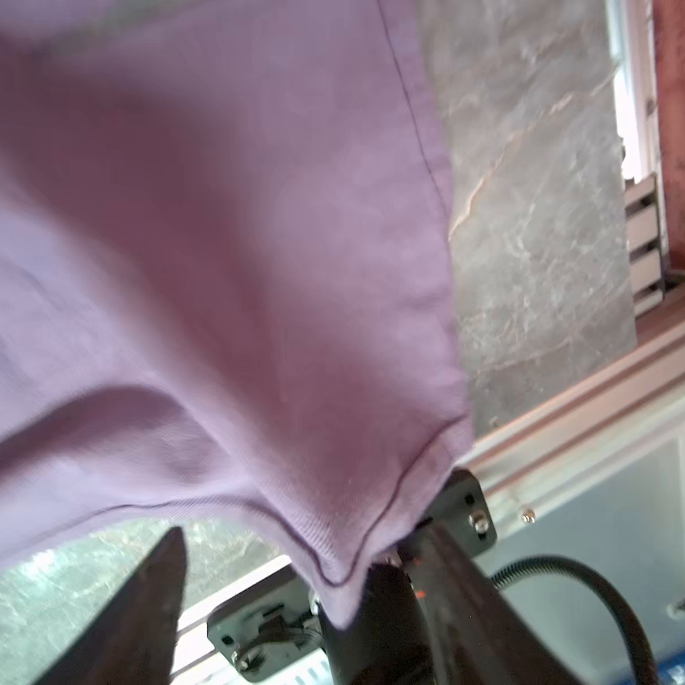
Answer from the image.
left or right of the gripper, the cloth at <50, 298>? Left.
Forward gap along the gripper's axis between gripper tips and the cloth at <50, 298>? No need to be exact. About 10 centimeters.
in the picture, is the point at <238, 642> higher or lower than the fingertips Lower.
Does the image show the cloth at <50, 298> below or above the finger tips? Above.
